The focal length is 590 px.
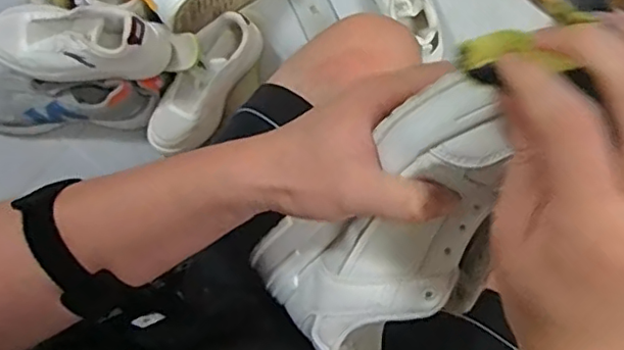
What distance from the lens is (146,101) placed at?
96.1 cm

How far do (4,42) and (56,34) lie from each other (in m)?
0.09

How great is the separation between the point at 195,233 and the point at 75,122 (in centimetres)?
72.7

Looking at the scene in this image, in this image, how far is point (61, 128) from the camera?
101.5 cm

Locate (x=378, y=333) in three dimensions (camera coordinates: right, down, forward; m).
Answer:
(0.050, 0.113, 0.431)

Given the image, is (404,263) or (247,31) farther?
(247,31)

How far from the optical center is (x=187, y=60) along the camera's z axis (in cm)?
89.7

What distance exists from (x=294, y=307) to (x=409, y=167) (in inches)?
6.03

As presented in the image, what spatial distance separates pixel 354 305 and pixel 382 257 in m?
0.04

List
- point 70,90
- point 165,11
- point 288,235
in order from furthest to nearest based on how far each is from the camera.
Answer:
point 70,90 → point 165,11 → point 288,235

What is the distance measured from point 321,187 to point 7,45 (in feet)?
2.47

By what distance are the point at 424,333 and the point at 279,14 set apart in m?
0.69

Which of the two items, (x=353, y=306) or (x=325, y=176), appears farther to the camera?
(x=353, y=306)

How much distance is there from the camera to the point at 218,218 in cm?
35.3

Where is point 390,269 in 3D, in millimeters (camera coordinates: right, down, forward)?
(47, 54, 342)

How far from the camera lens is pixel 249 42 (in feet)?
3.10

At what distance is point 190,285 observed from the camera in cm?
43.2

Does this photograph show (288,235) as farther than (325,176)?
Yes

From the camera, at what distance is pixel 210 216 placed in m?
0.35

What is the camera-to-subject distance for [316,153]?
0.32 metres

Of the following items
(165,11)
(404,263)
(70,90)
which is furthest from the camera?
(70,90)

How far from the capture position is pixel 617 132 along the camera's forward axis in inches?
7.43

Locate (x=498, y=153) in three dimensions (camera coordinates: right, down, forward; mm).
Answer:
(86, -10, 260)
